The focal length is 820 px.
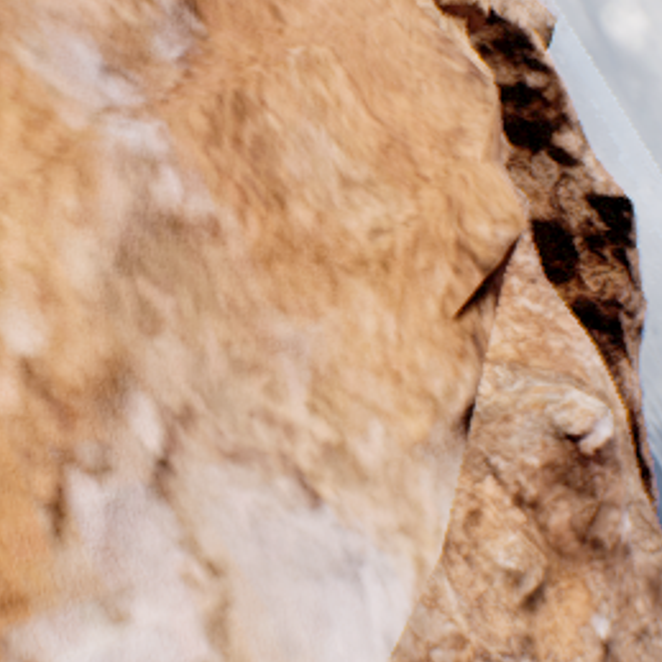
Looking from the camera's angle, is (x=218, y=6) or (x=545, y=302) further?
(x=545, y=302)

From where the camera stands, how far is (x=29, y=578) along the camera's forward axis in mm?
3256

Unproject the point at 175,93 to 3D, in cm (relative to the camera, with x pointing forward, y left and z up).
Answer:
(558, 111, 169)

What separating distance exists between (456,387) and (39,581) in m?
4.54

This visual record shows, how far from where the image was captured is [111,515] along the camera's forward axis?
3.83 m

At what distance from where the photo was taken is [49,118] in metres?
4.56

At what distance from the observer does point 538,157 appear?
177 ft

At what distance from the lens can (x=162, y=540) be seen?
13.2 feet

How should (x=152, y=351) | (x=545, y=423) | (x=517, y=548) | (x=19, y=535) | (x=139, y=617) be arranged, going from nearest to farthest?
(x=19, y=535)
(x=139, y=617)
(x=152, y=351)
(x=517, y=548)
(x=545, y=423)

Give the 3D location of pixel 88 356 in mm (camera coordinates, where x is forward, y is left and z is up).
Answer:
(4175, 1285, -131)

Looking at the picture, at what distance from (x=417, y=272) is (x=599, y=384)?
21888mm

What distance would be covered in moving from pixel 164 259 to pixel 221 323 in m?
0.58

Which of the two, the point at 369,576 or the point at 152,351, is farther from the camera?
the point at 369,576

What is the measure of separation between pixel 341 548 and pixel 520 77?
51907mm

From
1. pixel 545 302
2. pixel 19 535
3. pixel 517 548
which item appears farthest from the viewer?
pixel 545 302

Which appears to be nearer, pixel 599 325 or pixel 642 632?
pixel 642 632

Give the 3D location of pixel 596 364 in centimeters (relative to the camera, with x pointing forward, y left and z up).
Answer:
(2829, -819, -92)

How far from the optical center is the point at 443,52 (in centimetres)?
993

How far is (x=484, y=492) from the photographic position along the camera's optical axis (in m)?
22.9

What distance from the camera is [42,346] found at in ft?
12.8

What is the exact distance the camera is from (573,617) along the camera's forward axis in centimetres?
2288

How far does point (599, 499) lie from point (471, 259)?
17475mm

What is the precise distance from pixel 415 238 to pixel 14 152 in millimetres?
4095
